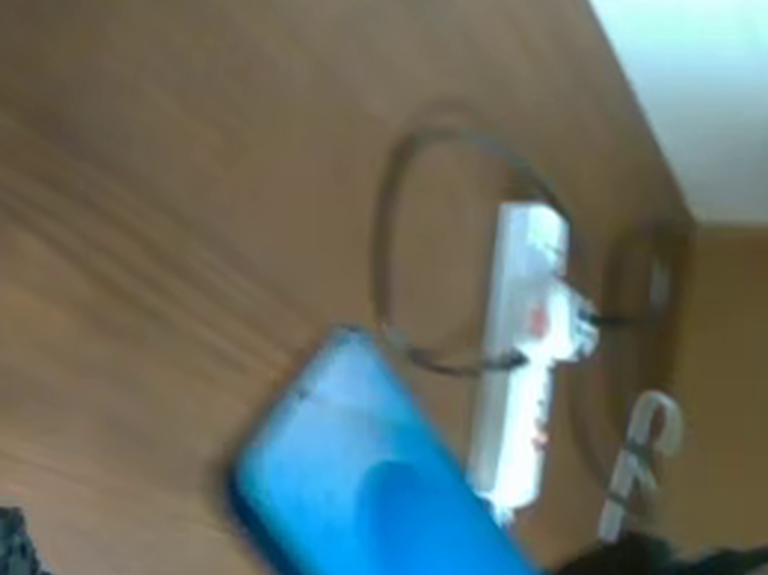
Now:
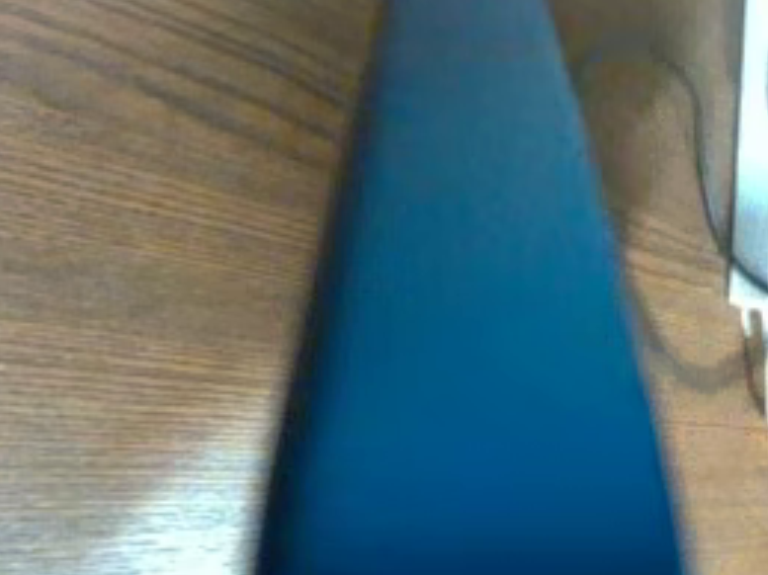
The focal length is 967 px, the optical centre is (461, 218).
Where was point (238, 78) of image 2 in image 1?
[109, 238]
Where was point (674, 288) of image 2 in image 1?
hidden
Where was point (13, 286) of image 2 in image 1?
out of view
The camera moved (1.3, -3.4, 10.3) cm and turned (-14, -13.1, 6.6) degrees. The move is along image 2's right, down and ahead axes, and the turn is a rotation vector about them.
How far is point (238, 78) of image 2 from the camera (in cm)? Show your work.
Same point in image 1: (109, 238)
Lens distortion: small
Without the rotation = (109, 238) rotated by (14, 13.1, -6.6) degrees = (331, 30)
Shift in x = 331 - 238 = 93 px
Pixels from centre = 331 - 461 = -130 px
Depth = (focal length * move right - pixels from centre * move ahead) / shift = (967 * 1.3 - (-130) * 10.3) / 93 = (1257.1 - (-1339)) / 93 = 2596.1 / 93 = 27.9 cm
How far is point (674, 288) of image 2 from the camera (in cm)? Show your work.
Same point in image 1: hidden, so can't triangulate
Estimated depth ≈ 49.8 cm
